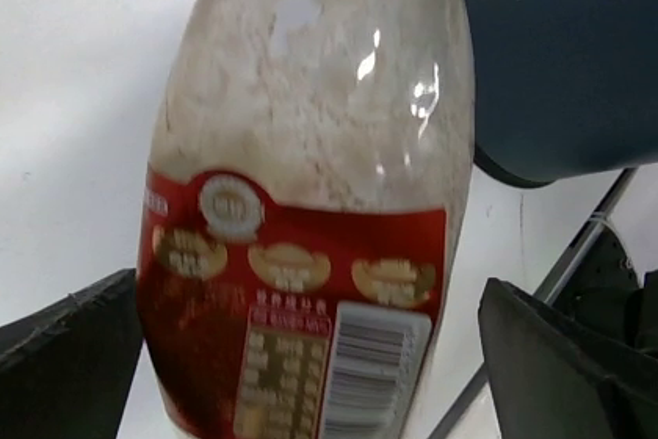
> The bottle at (307, 188): nearer than 2 cm to the end effector's fingertips?
no
